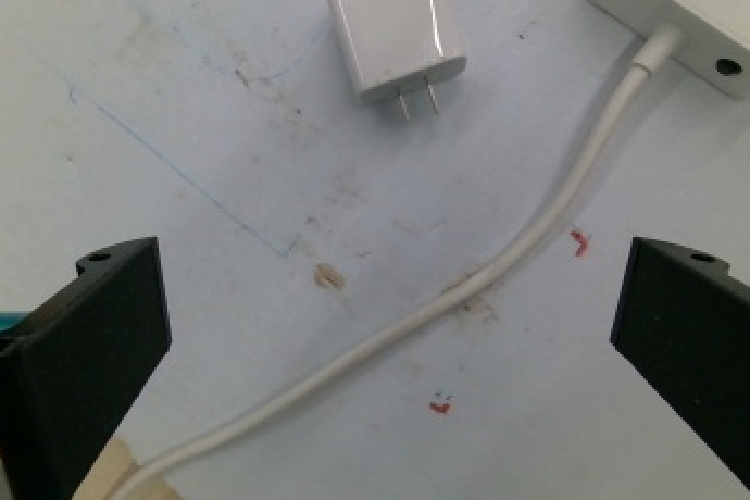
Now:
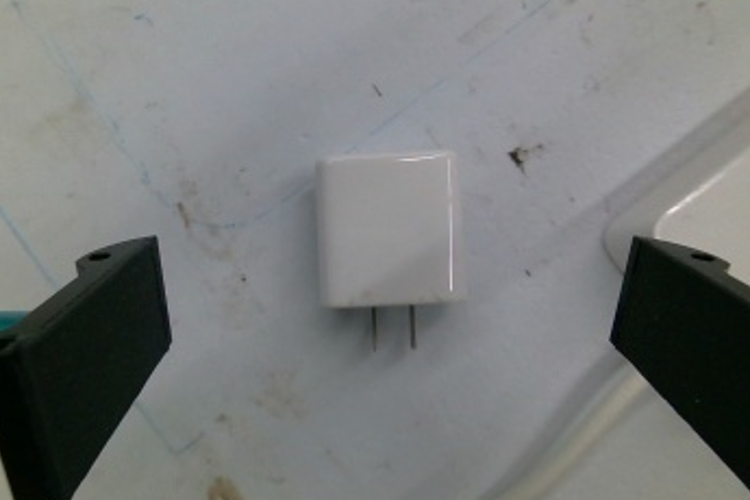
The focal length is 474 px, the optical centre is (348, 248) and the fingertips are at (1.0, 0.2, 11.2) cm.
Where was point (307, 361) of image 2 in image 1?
[362, 158]
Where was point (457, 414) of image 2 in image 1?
[490, 165]
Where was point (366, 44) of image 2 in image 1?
out of view
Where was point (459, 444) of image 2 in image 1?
[498, 188]
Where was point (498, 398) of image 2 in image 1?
[521, 144]
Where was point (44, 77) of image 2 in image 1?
[115, 10]
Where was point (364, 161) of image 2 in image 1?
out of view
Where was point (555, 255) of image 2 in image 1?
[540, 14]
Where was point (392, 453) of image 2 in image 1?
[446, 210]
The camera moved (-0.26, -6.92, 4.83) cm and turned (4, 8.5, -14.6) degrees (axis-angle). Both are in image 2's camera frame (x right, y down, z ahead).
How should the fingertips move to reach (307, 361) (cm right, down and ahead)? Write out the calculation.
Match in image 1: (362, 158)
Lens distortion: small
Corrected for the turn = (362, 158) rotated by (-4, -8.5, 14.6) degrees = (310, 189)
Parallax in y = 189 - 361 = -172 px
Pixels from centre = 189 - 248 = -59 px
Depth = (focal length * move down - pixels from centre * move ahead) / parallax = (474 * (-6.92) - (-59) * 4.83) / (-172) = (-3280.08 - (-284.97)) / (-172) = -2995.11 / (-172) = 17.4 cm
Right of the camera = (x - centre x) * depth / focal length = (307 - 348) * 17.4 / 474 = -1.5 cm
Down from the camera = (y - centre y) * depth / focal length = (361 - 248) * 17.4 / 474 = 4.1 cm
From the fingertips = (right, down, depth) - fingertips = (-1.5, 4.1, 17.4) - (1.0, 0.2, 11.2) = (-2.5, 3.9, 6.2) cm
Between the fingers? no
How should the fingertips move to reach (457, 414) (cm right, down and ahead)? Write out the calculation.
Match in image 1: (490, 165)
Lens distortion: small
Corrected for the turn = (490, 165) rotated by (-4, -8.5, 14.6) degrees = (427, 229)
Parallax in y = 229 - 414 = -185 px
Pixels from centre = 229 - 248 = -19 px
Depth = (focal length * move down - pixels from centre * move ahead) / parallax = (474 * (-6.92) - (-19) * 4.83) / (-185) = (-3280.08 - (-91.77)) / (-185) = -3188.31 / (-185) = 17.2 cm
Right of the camera = (x - centre x) * depth / focal length = (457 - 348) * 17.2 / 474 = 4.0 cm
Down from the camera = (y - centre y) * depth / focal length = (414 - 248) * 17.2 / 474 = 6.0 cm
From the fingertips = (right, down, depth) - fingertips = (4.0, 6.0, 17.2) - (1.0, 0.2, 11.2) = (3.0, 5.8, 6.0) cm
Between the fingers? no
